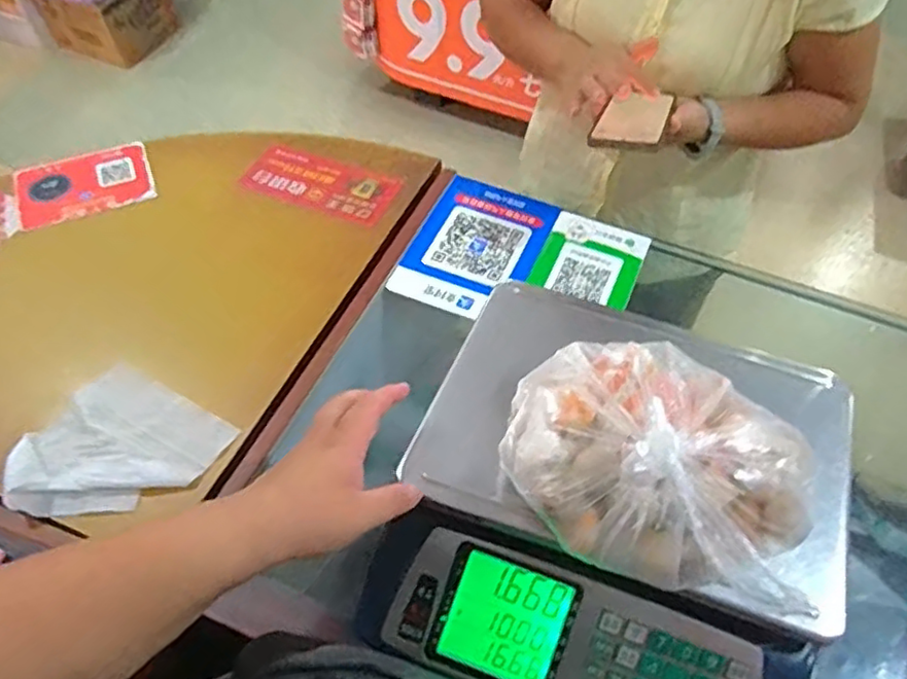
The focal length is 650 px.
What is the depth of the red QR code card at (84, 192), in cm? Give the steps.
Endpoints: (13, 203), (151, 169)
True span: about 18.3 cm
Apparent span = sqrt((151 - 13)^2 + (203 - 169)^2) = 142 px
Depth = focal length * true span / apparent span = 650 * 18.3 / 142 = 83.8 cm
